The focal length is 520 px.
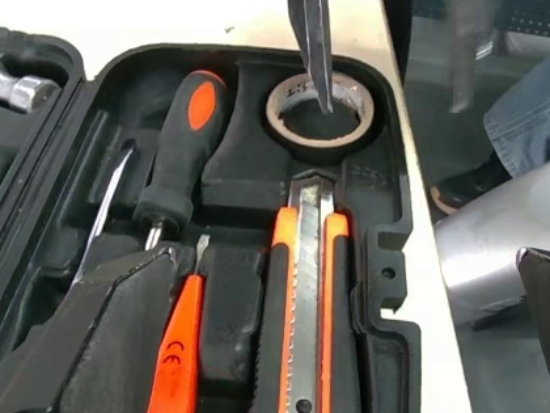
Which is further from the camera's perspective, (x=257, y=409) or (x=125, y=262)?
(x=257, y=409)

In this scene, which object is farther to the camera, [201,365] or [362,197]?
[362,197]

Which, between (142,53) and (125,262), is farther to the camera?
(142,53)

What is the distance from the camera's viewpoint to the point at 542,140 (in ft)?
3.093

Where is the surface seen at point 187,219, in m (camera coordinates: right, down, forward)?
(-0.034, 0.005, 0.207)

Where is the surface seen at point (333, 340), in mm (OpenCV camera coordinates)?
(19, 45, 170)

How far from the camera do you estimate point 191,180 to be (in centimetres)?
21.5

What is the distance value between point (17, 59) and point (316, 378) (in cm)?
21.9

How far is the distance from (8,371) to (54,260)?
13.8cm

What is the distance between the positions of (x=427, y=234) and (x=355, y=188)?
4.0 cm

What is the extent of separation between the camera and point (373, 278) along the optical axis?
178 millimetres

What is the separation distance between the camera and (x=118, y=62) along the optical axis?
0.256 metres

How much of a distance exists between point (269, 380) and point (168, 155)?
105mm

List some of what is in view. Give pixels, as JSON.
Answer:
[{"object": "tape roll", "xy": [321, 110]}]

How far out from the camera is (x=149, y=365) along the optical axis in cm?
9.0

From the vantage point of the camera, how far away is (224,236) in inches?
8.28

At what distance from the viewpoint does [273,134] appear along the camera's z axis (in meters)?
0.230

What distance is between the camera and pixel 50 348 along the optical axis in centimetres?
6.6
